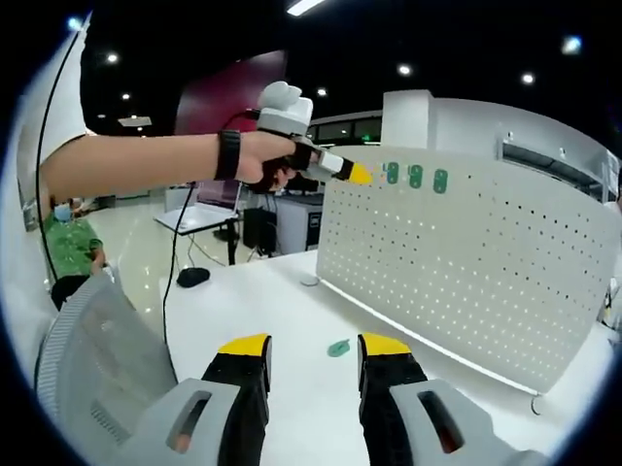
Identify whichever of the spot at <250, 222> and the spot at <445, 362> lies farther from the camera.
Answer:
The spot at <250, 222>
What's the depth of the spot at <278, 412> in this frame? Round it.
Answer:
8 inches
Can you tell how far the spot at <286, 311> is from the camera? Round it.
Answer:
17 inches
I'd like to know the distance between the spot at <152, 213> and the spot at <166, 174>. Round it.
Answer:
215 inches
